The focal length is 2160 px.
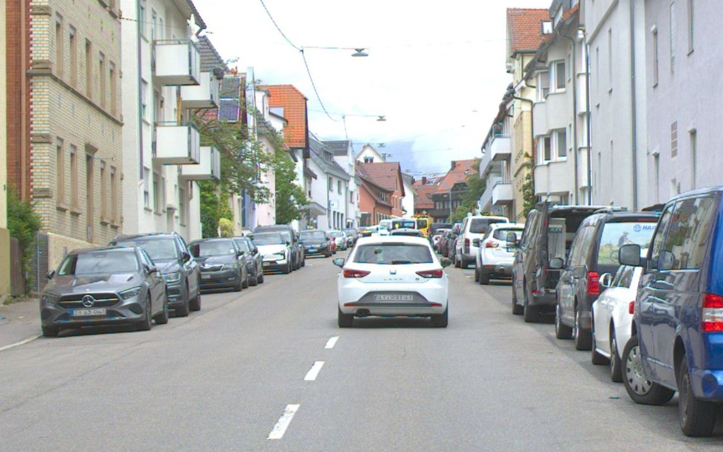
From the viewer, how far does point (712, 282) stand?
52.2 feet

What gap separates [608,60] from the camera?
6935 cm

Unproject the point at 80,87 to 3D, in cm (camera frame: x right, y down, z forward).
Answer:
(-711, -347, 5507)

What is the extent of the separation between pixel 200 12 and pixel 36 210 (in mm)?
31300

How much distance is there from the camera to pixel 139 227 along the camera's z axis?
65097 mm

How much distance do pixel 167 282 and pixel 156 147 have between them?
34238mm

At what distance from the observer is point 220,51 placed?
76223mm

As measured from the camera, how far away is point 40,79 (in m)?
52.8

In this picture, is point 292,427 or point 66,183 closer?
point 292,427

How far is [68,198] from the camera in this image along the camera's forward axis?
52.7m

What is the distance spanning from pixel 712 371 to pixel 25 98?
107ft

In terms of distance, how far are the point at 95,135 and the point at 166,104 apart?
16.9 m

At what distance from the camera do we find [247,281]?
187 feet

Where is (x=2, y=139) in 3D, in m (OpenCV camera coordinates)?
(-7.45, -1.79, 45.18)

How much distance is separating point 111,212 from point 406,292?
2816 centimetres

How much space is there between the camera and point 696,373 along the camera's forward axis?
55.3ft

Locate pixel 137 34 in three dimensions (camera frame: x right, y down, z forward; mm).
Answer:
(-6740, -5716, 65475)

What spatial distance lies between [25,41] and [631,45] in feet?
68.2

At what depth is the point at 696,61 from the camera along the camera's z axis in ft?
158
